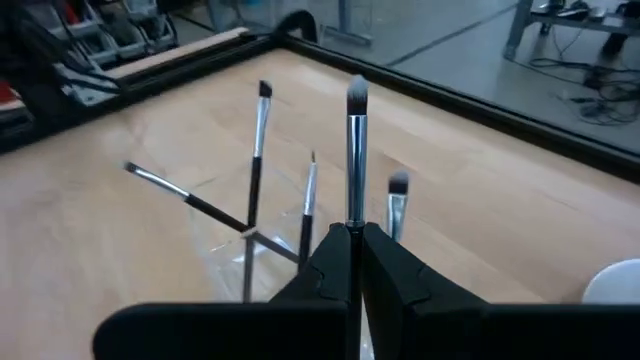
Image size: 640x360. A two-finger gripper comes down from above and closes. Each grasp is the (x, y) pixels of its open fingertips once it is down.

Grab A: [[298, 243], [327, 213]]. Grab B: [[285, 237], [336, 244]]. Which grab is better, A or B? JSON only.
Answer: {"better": "B", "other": "too_narrow"}

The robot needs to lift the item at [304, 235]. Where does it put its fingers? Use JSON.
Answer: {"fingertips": [[292, 222], [337, 225]]}

